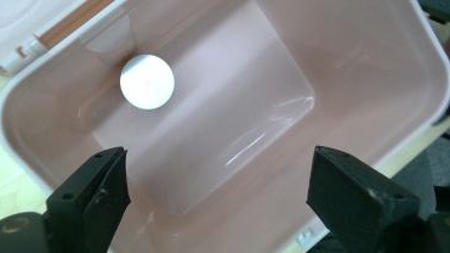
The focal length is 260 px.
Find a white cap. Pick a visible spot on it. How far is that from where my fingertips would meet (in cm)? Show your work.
Where the fingertips would meet: at (215, 163), depth: about 11.4 cm
White cap: at (147, 82), depth: about 19.6 cm
Forward = object depth - fingertip depth = 19.6 - 11.4 = 8.2 cm
Right of the fingertips: about -4.4 cm
Down from the fingertips: about -5.5 cm
Straight-line distance = sqrt(forward^2 + right^2 + down^2) = sqrt(8.2^2 + (-4.4)^2 + (-5.5)^2) = 10.8 cm
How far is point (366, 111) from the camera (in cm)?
20.8
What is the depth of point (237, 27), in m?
0.255
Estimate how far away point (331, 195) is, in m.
0.086
